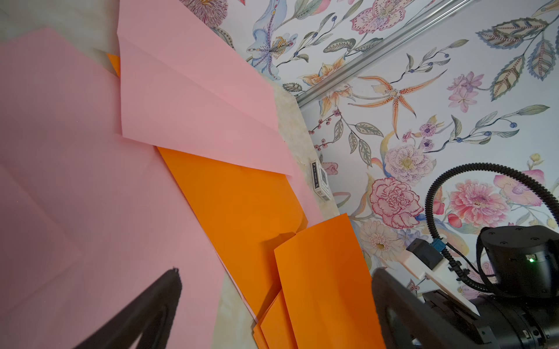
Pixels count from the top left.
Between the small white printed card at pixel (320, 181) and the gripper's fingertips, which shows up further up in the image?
The small white printed card at pixel (320, 181).
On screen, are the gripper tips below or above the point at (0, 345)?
Above.
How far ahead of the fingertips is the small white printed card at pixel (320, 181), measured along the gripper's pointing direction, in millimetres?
About 371 millimetres.
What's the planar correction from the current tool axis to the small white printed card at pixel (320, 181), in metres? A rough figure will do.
Right by 0.11 metres, then down by 0.16 metres.
